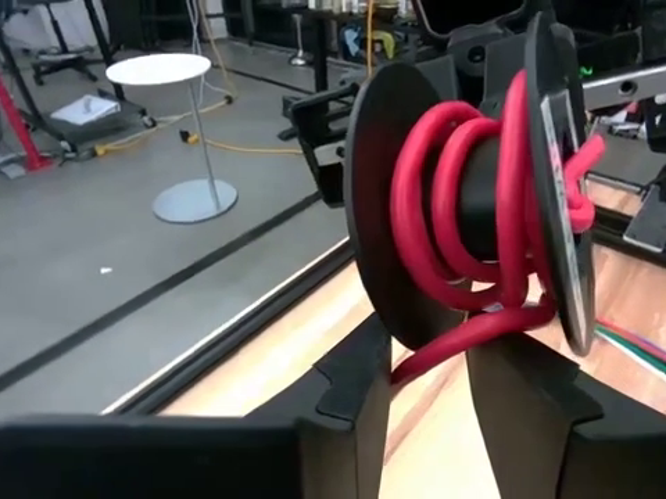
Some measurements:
> Any idea how far the surface at (247, 208) is from the surface at (525, 203)? Round it.
231cm
> quick q: the surface at (89, 33) under 200cm from the cam?
no
> Of the surface at (60, 100) and the surface at (33, 200), which one is farther from the camera?
the surface at (60, 100)
> If you stretched a string from the surface at (490, 136) straight to the surface at (305, 219), how long would it be? Round it.
214cm
> What is the distance between the camera and the surface at (490, 136)? Round it.
10cm
> Is the camera closer to the surface at (525, 203) than to the surface at (247, 208)?
yes
> I need to know: is the surface at (305, 219) over 90cm from the camera?
yes
